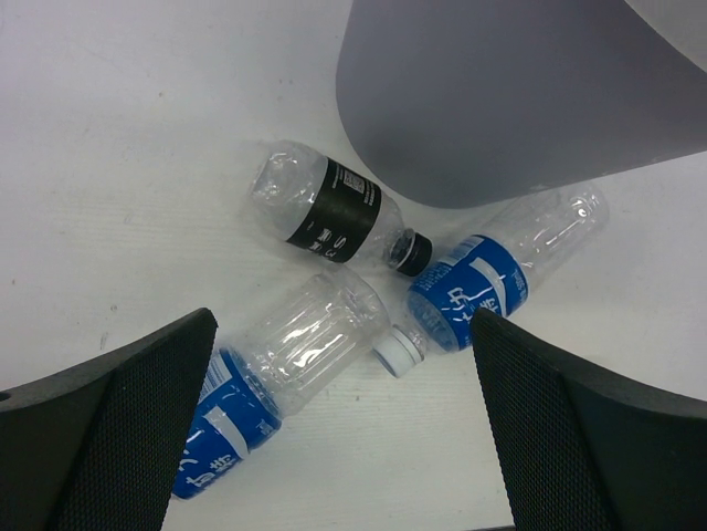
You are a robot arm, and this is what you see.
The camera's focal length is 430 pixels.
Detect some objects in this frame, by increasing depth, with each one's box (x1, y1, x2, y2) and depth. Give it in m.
1. clear bottle blue label: [172, 348, 282, 499], 0.242 m
2. clear bottle black label: [287, 159, 382, 263], 0.270 m
3. clear bottle blue label: [410, 236, 528, 350], 0.295 m

